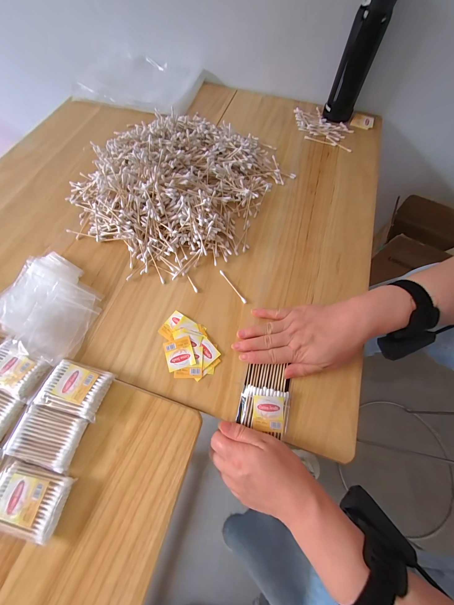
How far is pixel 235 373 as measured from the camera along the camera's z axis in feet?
1.084

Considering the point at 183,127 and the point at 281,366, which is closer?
the point at 281,366

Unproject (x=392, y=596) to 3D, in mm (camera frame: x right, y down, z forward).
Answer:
(139, 247, 195)

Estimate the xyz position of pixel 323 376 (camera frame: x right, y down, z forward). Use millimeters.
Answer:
(134, 104, 324)

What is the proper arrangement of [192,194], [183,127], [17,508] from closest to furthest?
[17,508] < [192,194] < [183,127]

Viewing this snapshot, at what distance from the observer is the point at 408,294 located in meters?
0.298

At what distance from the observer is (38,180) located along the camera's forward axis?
47.2 centimetres

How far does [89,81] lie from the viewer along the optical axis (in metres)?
0.738

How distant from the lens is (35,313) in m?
0.340

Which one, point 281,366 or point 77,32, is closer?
point 281,366

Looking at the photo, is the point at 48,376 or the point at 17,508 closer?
the point at 17,508

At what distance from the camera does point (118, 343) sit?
345 mm

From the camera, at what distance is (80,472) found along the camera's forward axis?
0.273 meters

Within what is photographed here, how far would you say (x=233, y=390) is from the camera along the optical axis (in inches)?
12.65

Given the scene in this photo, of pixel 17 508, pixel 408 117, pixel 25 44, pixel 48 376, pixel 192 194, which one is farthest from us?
pixel 25 44

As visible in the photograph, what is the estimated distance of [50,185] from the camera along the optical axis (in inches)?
18.24

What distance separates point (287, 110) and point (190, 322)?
0.594 m

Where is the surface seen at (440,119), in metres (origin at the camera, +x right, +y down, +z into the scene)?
(0.514, -0.438, 0.559)

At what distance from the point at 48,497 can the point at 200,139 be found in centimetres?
60.2

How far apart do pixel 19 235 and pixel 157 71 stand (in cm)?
53.6

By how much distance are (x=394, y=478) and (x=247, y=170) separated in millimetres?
921

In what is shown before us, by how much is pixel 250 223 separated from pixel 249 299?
0.156 m

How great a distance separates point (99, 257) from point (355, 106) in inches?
27.34
